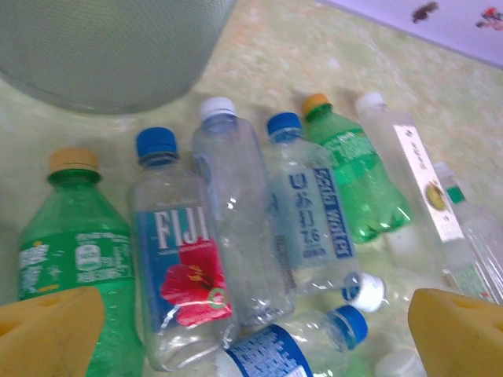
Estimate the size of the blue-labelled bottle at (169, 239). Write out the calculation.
Actual span ≈ 15.9 cm
Opposite edges: (145, 130), (196, 360)
Span in the image = √((196 - 145)² + (360 - 130)²) = 236 px
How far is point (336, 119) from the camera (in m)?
0.300
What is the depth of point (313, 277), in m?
0.227
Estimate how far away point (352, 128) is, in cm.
29.1
